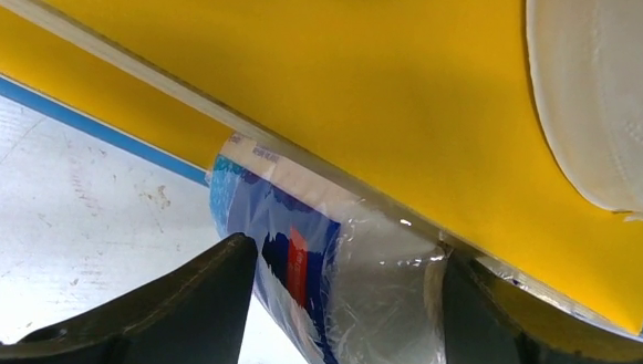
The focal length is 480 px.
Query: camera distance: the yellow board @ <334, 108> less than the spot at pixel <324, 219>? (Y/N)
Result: Y
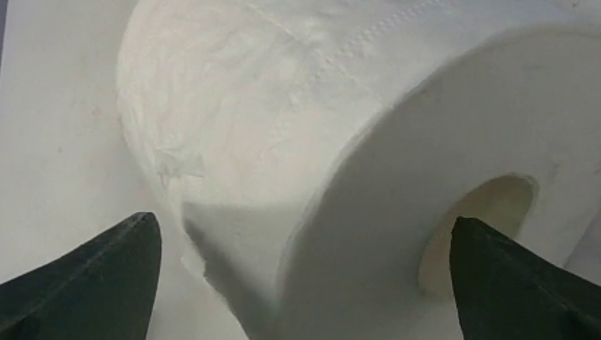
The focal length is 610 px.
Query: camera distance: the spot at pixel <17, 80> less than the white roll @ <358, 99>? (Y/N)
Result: N
